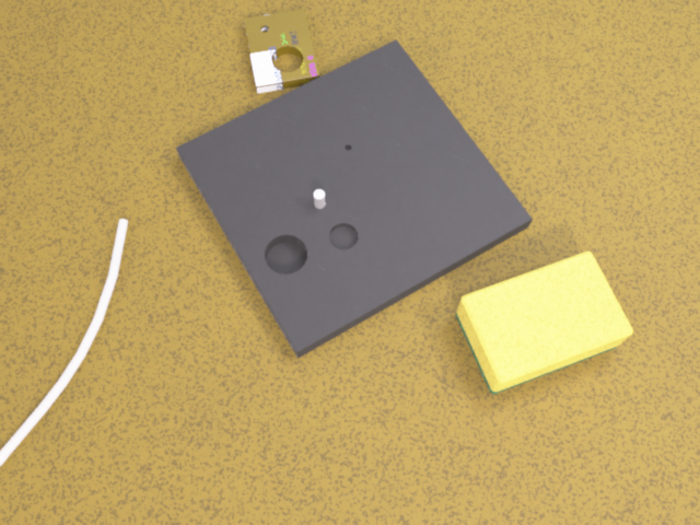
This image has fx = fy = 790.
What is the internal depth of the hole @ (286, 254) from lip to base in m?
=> 0.013
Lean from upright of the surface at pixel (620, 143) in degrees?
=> 90
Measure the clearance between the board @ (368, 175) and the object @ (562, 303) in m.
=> 0.029
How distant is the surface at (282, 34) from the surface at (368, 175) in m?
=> 0.152
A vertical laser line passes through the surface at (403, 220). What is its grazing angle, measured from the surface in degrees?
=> 90
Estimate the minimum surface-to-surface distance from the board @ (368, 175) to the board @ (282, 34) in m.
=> 0.004
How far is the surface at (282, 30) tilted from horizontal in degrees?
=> 0
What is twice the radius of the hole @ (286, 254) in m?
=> 0.031
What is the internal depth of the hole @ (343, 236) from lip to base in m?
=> 0.006
